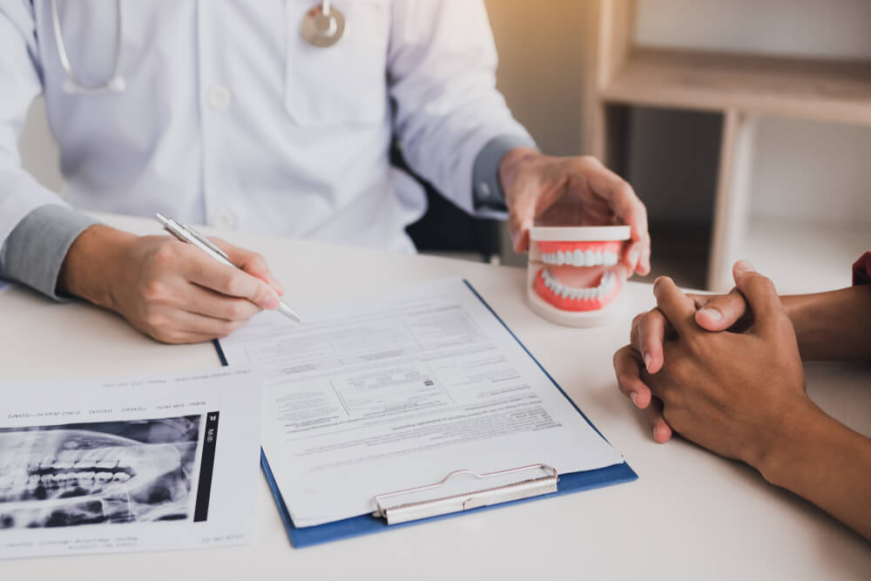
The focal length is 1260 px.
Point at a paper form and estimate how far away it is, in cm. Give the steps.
Pixel: (401, 398)
Endpoints: (227, 360), (621, 457)
Apparent size = sqrt((621 - 227)^2 + (457 - 360)^2) = 406 px
Physical size: about 28.0 cm
Depth = focal length * physical size / apparent size = 1260 * 28.0 / 406 = 86.9 cm
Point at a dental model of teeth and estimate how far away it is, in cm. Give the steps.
Pixel: (577, 273)
Endpoints: (568, 326), (584, 226)
Apparent size = sqrt((584 - 568)^2 + (326 - 226)^2) = 101 px
Physical size: about 7.8 cm
Depth = focal length * physical size / apparent size = 1260 * 7.8 / 101 = 97.3 cm
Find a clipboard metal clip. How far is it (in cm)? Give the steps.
Pixel: (465, 497)
Endpoints: (373, 513), (557, 476)
Apparent size = sqrt((557 - 373)^2 + (513 - 476)^2) = 188 px
Physical size: about 11.6 cm
Depth = focal length * physical size / apparent size = 1260 * 11.6 / 188 = 77.7 cm
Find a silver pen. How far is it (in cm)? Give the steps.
Pixel: (212, 252)
Endpoints: (156, 213), (300, 320)
Apparent size = sqrt((300 - 156)^2 + (320 - 213)^2) = 179 px
Physical size: about 13.7 cm
Depth = focal length * physical size / apparent size = 1260 * 13.7 / 179 = 96.4 cm
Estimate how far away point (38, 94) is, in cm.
124.7
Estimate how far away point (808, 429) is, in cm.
79.6
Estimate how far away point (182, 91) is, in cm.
122.0
